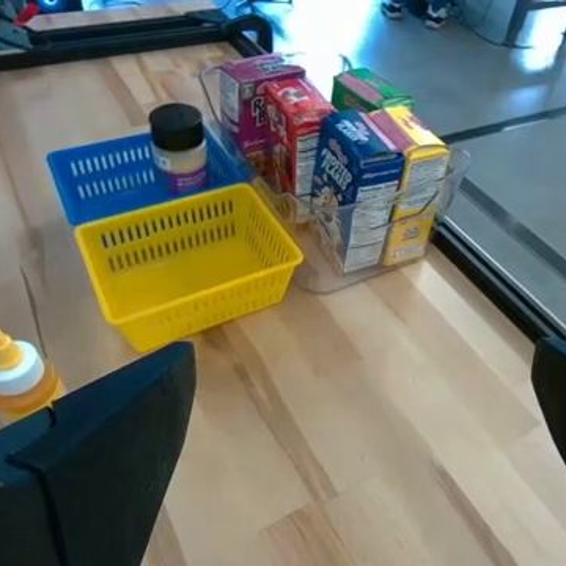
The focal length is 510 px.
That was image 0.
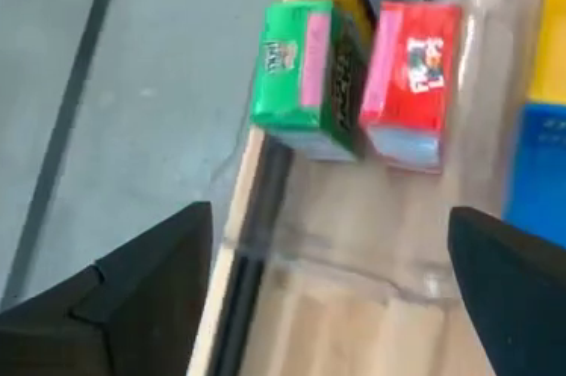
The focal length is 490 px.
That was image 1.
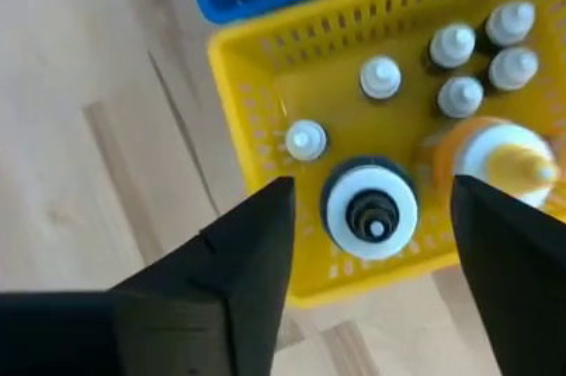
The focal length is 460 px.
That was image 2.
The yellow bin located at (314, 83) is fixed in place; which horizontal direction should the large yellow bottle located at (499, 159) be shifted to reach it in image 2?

Left.

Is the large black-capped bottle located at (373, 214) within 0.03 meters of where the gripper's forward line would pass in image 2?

Yep.

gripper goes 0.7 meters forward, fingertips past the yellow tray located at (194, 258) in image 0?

Yep.

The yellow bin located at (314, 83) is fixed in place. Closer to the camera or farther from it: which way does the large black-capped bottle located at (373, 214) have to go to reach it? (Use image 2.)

Farther.

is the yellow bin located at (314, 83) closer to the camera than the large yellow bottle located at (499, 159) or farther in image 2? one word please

Farther.

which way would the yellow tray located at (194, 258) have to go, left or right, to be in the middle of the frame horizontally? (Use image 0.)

Right.

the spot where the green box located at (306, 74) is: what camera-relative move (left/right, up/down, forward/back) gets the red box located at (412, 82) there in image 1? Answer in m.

Left: 0.052 meters, up: 0.006 meters, forward: 0.021 meters.

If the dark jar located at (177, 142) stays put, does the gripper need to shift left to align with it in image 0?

Yep.

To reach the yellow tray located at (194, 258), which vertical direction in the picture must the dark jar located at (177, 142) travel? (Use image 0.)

Down.

